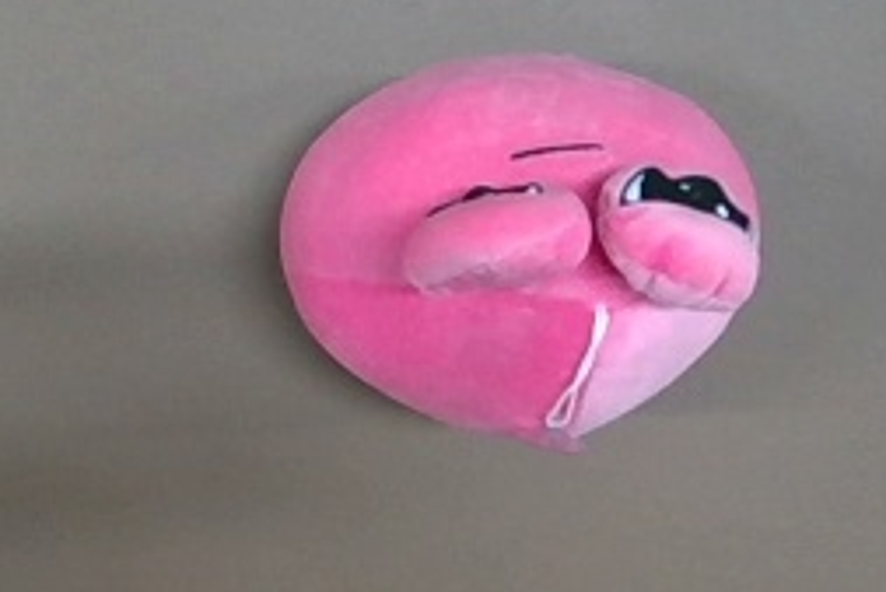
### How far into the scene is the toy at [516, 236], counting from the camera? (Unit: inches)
16.7

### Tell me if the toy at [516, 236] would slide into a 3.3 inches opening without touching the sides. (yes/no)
no

